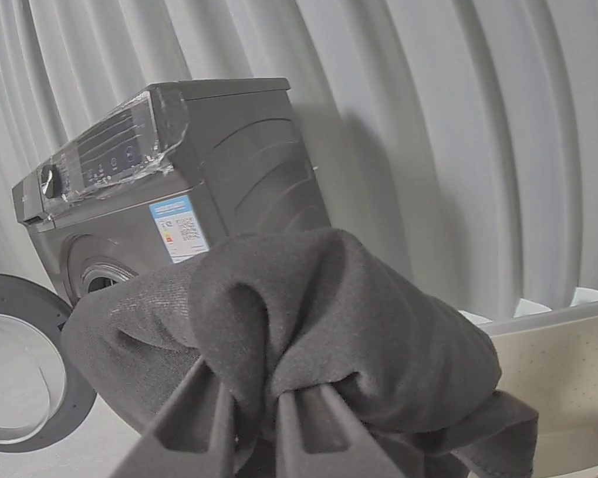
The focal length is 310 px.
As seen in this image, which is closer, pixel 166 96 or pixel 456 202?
pixel 166 96

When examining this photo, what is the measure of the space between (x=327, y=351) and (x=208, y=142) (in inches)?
12.97

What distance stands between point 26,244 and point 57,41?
150.7 centimetres

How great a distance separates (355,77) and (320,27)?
0.164m

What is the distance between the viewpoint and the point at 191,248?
0.352m

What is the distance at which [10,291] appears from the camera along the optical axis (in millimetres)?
486

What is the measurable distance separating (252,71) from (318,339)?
33.69 inches

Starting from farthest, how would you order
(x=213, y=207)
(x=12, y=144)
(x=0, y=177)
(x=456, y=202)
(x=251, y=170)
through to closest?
(x=0, y=177)
(x=12, y=144)
(x=456, y=202)
(x=251, y=170)
(x=213, y=207)

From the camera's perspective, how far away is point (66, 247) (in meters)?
0.508

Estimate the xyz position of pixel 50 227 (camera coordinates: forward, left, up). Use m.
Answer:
(0.490, 0.488, 0.001)

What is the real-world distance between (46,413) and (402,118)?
1.147m

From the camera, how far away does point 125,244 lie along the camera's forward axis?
40.6cm

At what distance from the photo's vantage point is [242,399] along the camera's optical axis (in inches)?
2.74

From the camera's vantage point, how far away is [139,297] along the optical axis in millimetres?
84

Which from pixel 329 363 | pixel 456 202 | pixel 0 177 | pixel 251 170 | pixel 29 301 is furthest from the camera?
pixel 0 177

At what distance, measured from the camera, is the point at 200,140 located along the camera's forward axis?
336mm

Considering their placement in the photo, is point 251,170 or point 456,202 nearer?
point 251,170

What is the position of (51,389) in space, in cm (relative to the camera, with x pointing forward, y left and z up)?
(56.0, 55.5, -39.0)

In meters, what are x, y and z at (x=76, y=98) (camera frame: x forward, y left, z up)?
(0.966, 0.922, 0.559)

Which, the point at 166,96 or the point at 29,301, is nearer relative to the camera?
the point at 166,96

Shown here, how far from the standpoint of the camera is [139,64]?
2.800 feet

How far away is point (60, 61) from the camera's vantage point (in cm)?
90.6
